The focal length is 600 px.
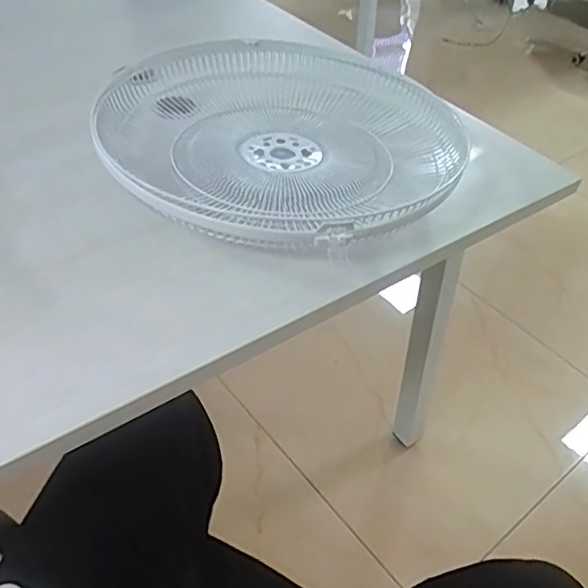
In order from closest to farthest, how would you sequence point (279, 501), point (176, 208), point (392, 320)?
point (176, 208) → point (279, 501) → point (392, 320)

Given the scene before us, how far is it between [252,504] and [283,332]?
2.574 ft

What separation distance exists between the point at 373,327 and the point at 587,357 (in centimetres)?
62.9

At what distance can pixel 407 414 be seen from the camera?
134.3 cm

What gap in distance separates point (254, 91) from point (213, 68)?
69 mm

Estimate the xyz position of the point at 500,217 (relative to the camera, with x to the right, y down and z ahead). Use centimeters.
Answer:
(26.2, -9.7, 75.8)

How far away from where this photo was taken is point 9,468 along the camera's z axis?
458mm

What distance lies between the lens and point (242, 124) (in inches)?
32.26

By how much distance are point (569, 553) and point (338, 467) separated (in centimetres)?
53.3

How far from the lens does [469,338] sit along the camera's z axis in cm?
187.6

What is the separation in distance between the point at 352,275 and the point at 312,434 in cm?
87.6

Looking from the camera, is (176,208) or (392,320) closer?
(176,208)

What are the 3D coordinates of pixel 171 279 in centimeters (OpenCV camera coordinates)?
(-12.6, -1.4, 61.2)

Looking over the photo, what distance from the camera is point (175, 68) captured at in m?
0.86

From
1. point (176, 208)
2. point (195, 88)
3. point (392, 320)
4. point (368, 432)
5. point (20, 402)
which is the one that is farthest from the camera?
point (392, 320)

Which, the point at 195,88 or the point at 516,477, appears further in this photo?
the point at 516,477

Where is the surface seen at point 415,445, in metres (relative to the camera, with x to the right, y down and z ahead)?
(0.287, 0.359, 1.407)

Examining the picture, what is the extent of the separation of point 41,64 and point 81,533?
3.058 ft

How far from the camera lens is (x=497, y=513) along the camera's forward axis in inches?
51.94

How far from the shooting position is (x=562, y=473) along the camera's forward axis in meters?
1.39

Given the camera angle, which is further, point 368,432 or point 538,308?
point 538,308

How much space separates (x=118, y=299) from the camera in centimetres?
58.6

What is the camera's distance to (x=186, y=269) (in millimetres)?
623
